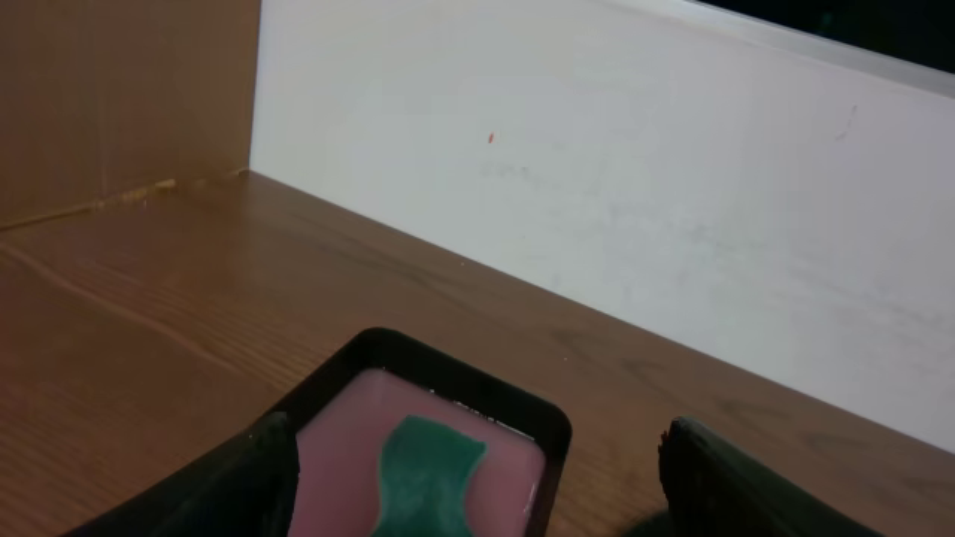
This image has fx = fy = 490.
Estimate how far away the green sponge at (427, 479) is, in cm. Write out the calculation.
Actual size ≈ 5.7 cm
Edges: (379, 475), (467, 483)
Size in the image = √((467 - 379)² + (483 - 475)²) = 88 px
Distance = focal length · actual size / size in the image = 490 · 5.7 / 88 = 31.7 cm
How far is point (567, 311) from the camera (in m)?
0.618
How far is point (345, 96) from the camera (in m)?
0.639
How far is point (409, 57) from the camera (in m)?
0.596
